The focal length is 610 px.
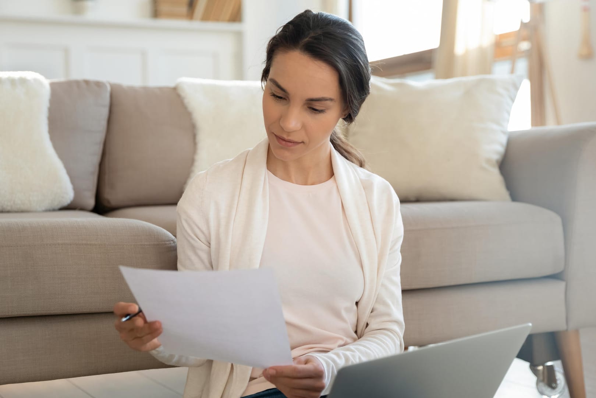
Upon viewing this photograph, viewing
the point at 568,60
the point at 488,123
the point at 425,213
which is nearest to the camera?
the point at 425,213

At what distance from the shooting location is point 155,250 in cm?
122

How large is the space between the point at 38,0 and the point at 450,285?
322 cm

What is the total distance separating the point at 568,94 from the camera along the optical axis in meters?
3.04

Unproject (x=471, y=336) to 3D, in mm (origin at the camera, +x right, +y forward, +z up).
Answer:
(190, 664, -150)

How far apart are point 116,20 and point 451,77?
2017 mm

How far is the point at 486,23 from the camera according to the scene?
3072 mm

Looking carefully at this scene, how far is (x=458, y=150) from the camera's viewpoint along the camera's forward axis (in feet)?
6.17

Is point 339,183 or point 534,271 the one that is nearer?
point 339,183

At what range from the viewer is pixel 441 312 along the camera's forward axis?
4.96 ft

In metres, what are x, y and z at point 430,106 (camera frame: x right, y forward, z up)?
(0.43, 1.95, 0.30)

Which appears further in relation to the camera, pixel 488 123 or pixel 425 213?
pixel 488 123

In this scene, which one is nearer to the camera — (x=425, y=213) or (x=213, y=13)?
(x=425, y=213)

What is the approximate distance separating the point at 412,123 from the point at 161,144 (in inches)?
31.9

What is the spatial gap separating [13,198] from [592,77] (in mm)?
2568

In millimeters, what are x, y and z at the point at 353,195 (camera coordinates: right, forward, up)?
(97, 1057, 7)

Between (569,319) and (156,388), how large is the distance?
1.16 m

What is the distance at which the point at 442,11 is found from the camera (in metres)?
3.23

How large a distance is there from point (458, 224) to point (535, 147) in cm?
44

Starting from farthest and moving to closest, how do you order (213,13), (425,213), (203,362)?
(213,13), (425,213), (203,362)

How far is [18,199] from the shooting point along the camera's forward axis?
1719mm

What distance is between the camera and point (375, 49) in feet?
13.0

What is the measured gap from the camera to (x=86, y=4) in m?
3.68
